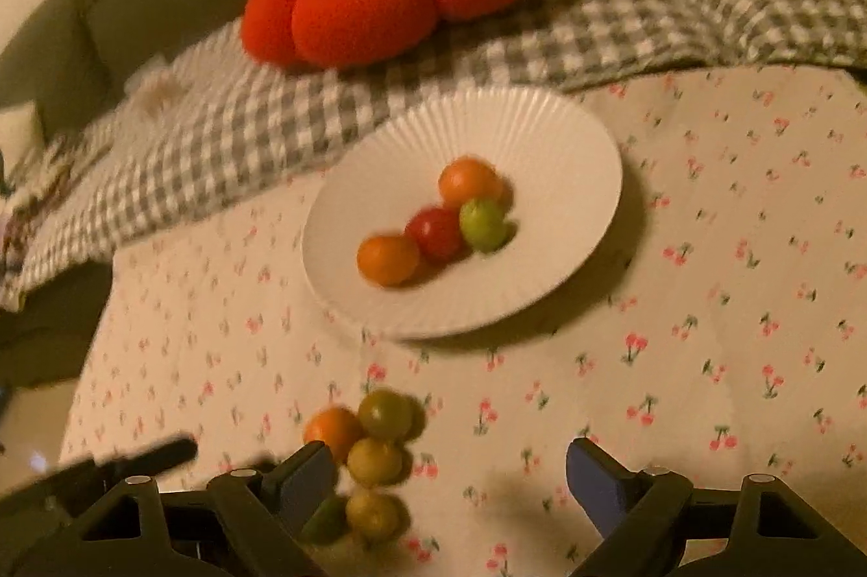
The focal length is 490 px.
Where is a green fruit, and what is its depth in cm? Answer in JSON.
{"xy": [483, 227], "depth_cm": 28.6}
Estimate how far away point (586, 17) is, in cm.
34.8
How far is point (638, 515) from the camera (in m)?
0.075
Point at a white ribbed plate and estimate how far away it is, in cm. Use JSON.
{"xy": [559, 157], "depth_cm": 30.0}
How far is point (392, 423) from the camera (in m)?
0.258
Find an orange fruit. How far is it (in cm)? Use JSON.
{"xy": [336, 426], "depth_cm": 25.5}
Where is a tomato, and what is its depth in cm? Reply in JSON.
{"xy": [433, 227], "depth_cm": 29.4}
